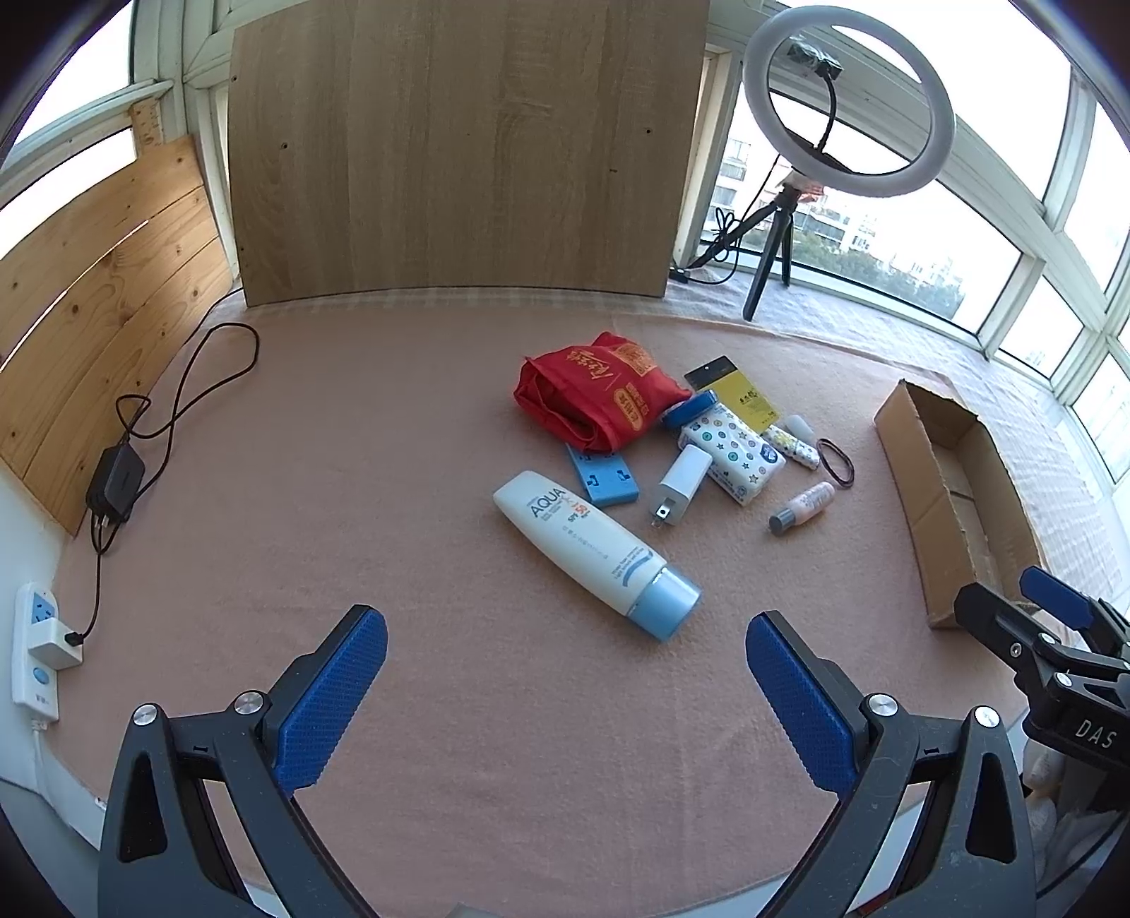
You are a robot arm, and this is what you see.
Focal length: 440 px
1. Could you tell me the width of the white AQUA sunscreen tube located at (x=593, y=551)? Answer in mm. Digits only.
44
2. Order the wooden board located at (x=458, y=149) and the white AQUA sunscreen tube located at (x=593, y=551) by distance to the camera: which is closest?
white AQUA sunscreen tube
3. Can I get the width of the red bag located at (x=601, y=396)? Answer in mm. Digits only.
98
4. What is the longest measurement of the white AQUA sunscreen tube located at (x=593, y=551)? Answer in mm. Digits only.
142
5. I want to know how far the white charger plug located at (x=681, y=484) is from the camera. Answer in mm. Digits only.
281
